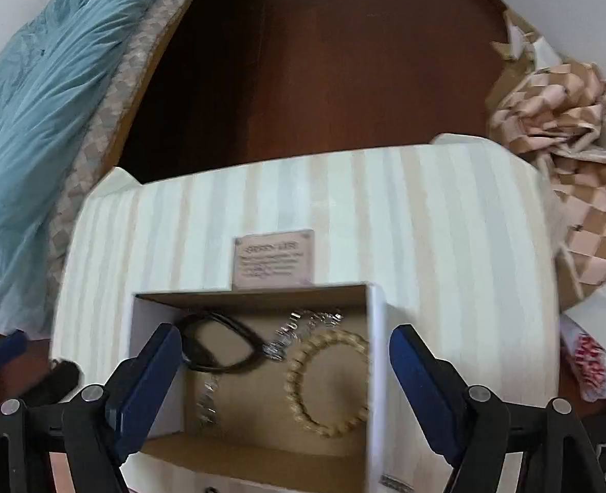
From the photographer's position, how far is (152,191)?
0.34 meters

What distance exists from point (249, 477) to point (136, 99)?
2.419ft

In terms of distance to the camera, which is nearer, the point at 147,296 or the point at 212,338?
the point at 147,296

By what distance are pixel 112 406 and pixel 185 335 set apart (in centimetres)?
20.1

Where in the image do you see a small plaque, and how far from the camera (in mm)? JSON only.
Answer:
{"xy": [274, 258], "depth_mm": 264}

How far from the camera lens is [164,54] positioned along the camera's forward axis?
1.36m

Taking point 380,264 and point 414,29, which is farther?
point 414,29

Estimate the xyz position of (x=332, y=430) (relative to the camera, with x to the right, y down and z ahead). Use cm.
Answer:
(2.2, 13.0, 19.9)

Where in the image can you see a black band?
[218,346]

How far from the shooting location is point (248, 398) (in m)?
0.23

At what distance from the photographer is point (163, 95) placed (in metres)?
1.20

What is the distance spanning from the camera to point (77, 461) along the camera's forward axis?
0.04 m

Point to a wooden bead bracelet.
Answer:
[328,388]

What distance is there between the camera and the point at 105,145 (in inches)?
19.83

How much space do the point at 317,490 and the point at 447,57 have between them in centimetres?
109.6

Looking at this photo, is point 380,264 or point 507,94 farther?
point 507,94

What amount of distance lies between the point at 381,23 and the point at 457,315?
45.37 inches

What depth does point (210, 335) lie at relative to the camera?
25.6 centimetres

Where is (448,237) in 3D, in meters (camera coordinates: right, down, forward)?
(0.111, -0.007, 0.224)

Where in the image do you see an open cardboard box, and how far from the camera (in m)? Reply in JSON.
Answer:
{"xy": [377, 356], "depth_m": 0.148}

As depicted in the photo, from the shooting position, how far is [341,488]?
0.449ft
